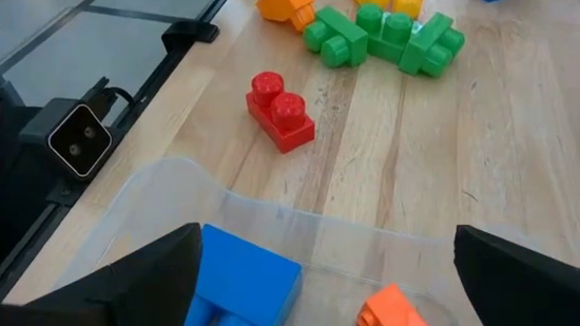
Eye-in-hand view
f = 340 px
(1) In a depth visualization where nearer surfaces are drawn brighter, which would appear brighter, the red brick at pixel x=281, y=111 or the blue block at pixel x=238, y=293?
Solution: the blue block
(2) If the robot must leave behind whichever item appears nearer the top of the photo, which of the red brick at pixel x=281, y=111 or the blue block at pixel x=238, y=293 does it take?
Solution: the blue block
